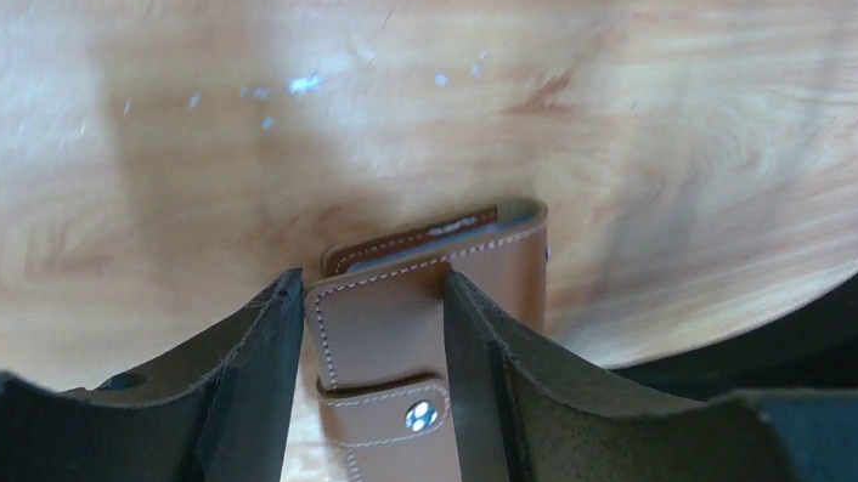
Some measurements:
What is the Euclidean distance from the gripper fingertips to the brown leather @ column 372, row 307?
0.8 centimetres
